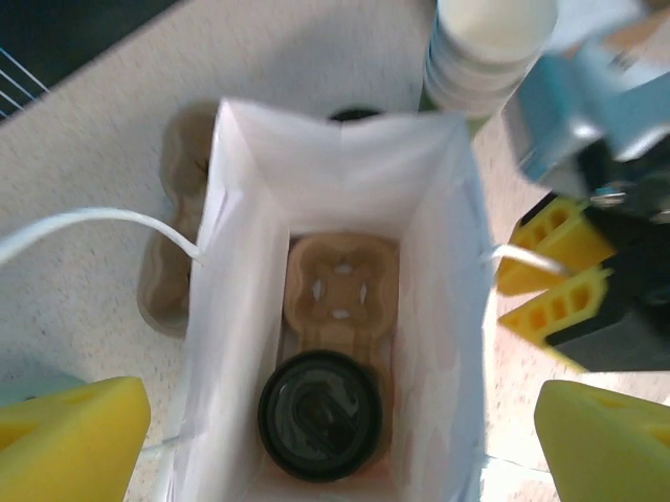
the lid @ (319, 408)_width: 8.7cm
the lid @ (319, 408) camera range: 28.6cm
